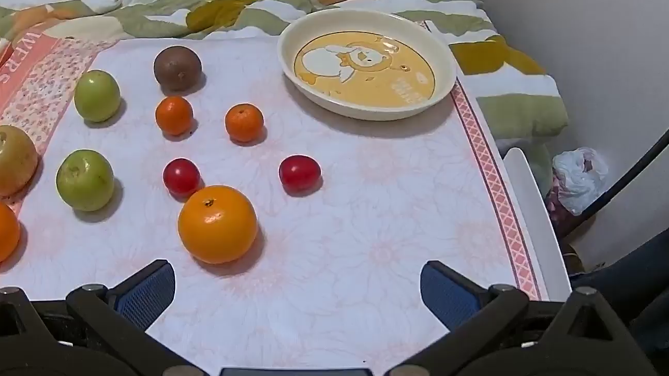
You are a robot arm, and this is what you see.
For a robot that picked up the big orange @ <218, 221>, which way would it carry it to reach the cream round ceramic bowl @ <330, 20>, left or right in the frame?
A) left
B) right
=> B)
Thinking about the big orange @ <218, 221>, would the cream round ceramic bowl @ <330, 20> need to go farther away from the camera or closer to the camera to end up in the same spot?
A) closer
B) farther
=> A)
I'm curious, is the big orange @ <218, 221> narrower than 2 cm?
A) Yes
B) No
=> B)
